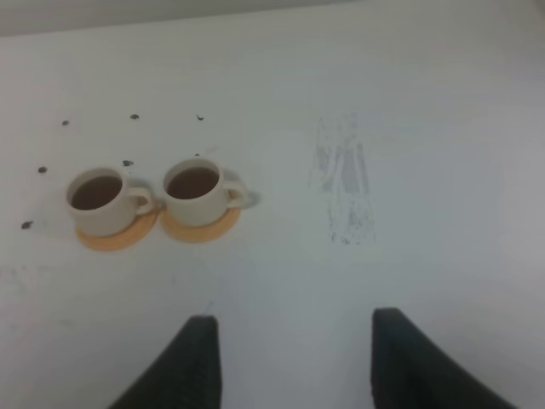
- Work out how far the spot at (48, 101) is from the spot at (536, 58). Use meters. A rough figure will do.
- In the real scene, the spot at (48, 101) and the spot at (536, 58) are separated by 0.40 metres, point to point.
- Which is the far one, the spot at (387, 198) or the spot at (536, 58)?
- Between the spot at (387, 198) and the spot at (536, 58), the one lying at greater depth is the spot at (536, 58).
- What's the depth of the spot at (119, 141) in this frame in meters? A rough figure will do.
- From the viewpoint of this photo, the spot at (119, 141) is 0.39 metres away.
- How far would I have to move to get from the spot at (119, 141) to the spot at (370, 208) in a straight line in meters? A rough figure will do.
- The spot at (370, 208) lies at a distance from the spot at (119, 141) of about 0.20 metres.
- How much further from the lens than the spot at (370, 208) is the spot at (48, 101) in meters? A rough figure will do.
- The additional distance from the camera to the spot at (48, 101), beyond the spot at (370, 208), is 0.12 metres.
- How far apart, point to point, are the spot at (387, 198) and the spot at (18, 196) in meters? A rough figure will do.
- The spot at (18, 196) lies at a distance from the spot at (387, 198) of about 0.25 metres.
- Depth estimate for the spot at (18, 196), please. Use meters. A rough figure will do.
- The distance between the lens and the spot at (18, 196) is 0.36 metres.
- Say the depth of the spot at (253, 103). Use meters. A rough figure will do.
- The spot at (253, 103) has a depth from the camera of 0.41 metres.
